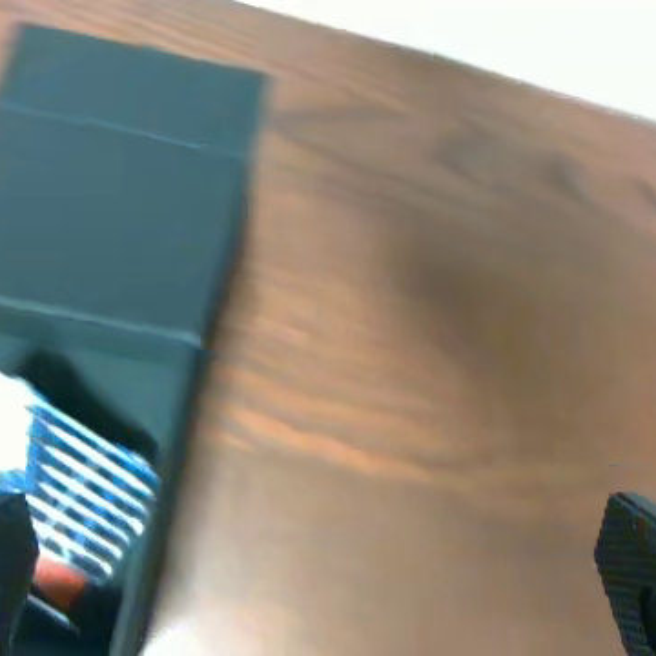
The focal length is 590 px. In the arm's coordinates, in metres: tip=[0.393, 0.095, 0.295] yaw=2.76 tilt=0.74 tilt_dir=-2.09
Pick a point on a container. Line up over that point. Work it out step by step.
Container: pixel (101, 219)
Where the gripper would land: (257, 518)
Gap right in the picture ~ -0.108 m
Gap up in the picture ~ 0.183 m
Picture right, in the arm's axes = (cos(yaw), sin(yaw)) = (cos(2.76), sin(2.76)) = (-0.928, 0.372)
Picture up, in the arm's axes = (-sin(yaw), cos(yaw)) = (-0.372, -0.928)
Move = gap right * picture right + gap up * picture up = -0.108 * (-0.928, 0.372) + 0.183 * (-0.372, -0.928) = (0.032, -0.210) m
Target = tip + move = (0.393, 0.095) + (0.032, -0.210) = (0.425, -0.115) m
Distance to move = sqrt(0.032**2 + (-0.210)**2) = 0.212 m
Lined up to begin with (within 0.02 m)? 0.212 >= 0.02, so no
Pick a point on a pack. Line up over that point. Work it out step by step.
Pack: pixel (46, 463)
Where the gripper would land: (257, 518)
Gap right in the picture ~ -0.128 m
Gap up in the picture ~ 0.031 m
Picture right, in the arm's axes = (cos(yaw), sin(yaw)) = (cos(2.76), sin(2.76)) = (-0.928, 0.372)
Picture up, in the arm's axes = (-sin(yaw), cos(yaw)) = (-0.372, -0.928)
Move = gap right * picture right + gap up * picture up = -0.128 * (-0.928, 0.372) + 0.031 * (-0.372, -0.928) = (0.107, -0.076) m
Target = tip + move = (0.393, 0.095) + (0.107, -0.076) = (0.500, 0.019) m
Distance to move = sqrt(0.107**2 + (-0.076)**2) = 0.131 m
Lined up to begin with (within 0.02 m)? 0.131 >= 0.02, so no
